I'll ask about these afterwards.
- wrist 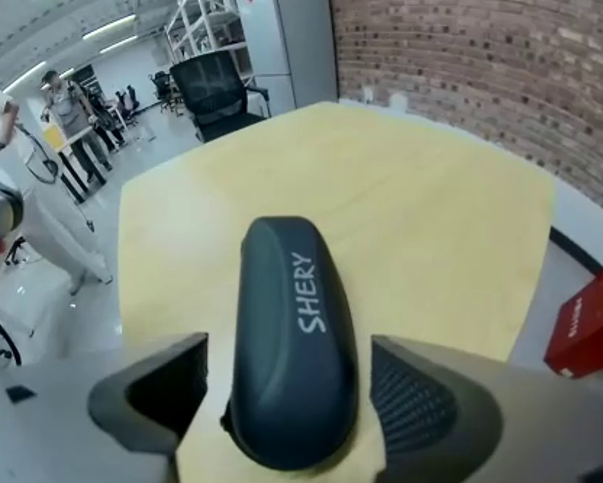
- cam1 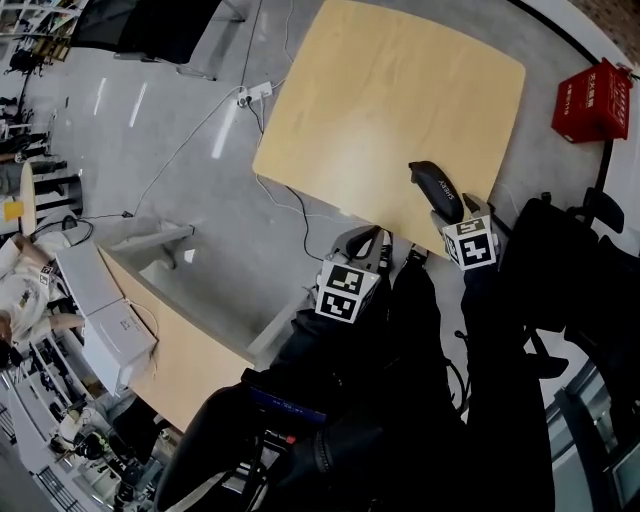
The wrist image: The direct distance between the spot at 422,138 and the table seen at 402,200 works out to 199 millimetres.
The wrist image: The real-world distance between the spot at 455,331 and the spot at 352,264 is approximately 98 millimetres.
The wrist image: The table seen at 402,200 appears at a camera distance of 241 millimetres.
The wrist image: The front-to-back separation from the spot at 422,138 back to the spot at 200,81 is 908 millimetres.
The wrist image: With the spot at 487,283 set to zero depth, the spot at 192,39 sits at 1988 millimetres.
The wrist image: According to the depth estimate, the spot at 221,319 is 169 millimetres from the camera.
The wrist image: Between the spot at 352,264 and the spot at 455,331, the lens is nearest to the spot at 455,331.
